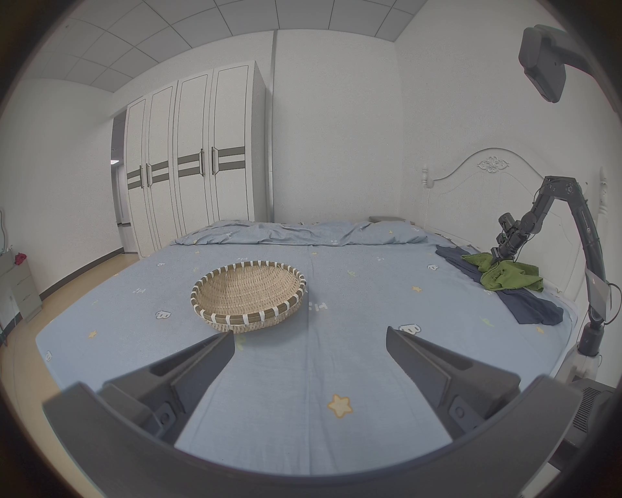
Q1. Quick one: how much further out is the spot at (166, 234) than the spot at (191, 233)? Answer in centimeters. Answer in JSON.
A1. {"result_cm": 35.5}

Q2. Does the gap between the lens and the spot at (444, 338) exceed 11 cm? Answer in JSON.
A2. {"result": true}

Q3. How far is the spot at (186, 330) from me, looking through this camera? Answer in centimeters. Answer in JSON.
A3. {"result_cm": 30.4}

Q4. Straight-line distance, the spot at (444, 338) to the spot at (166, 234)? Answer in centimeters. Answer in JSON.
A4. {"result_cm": 213.7}

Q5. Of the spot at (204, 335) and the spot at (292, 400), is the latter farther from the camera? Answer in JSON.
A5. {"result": false}

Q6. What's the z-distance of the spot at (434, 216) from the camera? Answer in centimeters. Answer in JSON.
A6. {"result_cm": 121.5}

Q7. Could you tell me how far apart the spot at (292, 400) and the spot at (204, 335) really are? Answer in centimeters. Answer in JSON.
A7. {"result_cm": 23.3}

